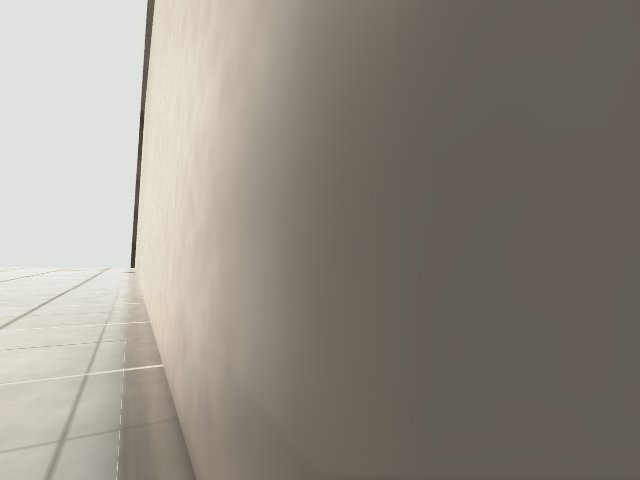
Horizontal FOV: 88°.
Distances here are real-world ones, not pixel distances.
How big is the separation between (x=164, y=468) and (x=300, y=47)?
0.476 metres

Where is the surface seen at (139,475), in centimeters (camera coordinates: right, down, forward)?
(-21.1, 27.5, 39.0)

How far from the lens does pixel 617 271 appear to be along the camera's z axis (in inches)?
2.48

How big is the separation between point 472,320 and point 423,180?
0.045 m

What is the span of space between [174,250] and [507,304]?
72.7 cm

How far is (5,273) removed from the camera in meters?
4.072

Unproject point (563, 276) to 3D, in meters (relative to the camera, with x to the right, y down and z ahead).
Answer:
(0.052, 0.008, 0.071)

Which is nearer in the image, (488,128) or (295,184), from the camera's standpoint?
(488,128)

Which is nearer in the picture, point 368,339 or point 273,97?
point 368,339

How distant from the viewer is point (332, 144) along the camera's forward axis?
158 millimetres

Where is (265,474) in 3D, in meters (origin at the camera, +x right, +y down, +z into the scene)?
(-0.034, 0.145, 0.207)

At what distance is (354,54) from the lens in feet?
0.478

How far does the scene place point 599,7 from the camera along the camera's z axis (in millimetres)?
68

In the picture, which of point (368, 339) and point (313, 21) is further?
point (313, 21)

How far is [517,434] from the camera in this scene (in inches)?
3.03

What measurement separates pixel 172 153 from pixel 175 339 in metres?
0.507

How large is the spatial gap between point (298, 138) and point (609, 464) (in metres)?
0.177

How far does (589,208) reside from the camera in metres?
0.067

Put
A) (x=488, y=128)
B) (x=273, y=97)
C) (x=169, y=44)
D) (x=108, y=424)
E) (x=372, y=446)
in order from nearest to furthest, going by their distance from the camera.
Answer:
(x=488, y=128) → (x=372, y=446) → (x=273, y=97) → (x=108, y=424) → (x=169, y=44)

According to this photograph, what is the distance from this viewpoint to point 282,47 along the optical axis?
0.222 metres

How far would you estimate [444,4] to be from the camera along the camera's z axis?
103mm

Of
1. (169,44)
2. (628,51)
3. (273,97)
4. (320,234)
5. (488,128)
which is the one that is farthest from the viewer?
(169,44)

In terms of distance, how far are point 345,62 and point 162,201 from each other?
1092mm
